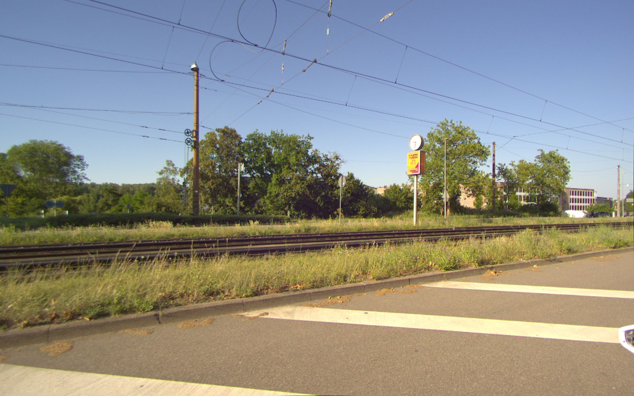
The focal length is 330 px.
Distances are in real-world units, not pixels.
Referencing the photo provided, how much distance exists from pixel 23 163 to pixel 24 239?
76.7 metres

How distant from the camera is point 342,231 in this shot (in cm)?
1539

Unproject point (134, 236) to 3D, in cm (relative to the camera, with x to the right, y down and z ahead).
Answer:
(-646, 120, 1134)

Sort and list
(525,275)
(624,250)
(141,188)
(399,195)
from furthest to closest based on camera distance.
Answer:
(141,188)
(399,195)
(624,250)
(525,275)

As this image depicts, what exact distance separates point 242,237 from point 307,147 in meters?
34.6

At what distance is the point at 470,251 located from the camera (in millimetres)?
6995

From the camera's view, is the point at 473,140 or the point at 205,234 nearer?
the point at 205,234

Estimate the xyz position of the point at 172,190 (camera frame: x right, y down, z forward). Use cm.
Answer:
(-2344, -156, 5195)

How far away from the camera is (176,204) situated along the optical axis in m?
45.3

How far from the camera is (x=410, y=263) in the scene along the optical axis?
21.1ft

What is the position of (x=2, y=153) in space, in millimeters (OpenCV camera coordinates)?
(-75319, -10589, 77231)

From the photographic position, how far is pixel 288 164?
4645 centimetres

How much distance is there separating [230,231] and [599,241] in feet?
42.8

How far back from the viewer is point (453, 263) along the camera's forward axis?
22.4 ft

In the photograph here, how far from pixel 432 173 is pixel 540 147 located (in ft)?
87.4

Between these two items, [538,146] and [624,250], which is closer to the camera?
[624,250]

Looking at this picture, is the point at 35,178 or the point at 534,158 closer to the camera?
the point at 534,158

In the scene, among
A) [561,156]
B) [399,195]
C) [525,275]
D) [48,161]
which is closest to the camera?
[525,275]

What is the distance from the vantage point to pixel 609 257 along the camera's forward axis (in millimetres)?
8927

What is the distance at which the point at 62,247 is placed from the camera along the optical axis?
371 inches

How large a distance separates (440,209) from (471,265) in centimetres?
4599

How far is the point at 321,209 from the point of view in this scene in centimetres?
4382

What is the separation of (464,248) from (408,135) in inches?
543
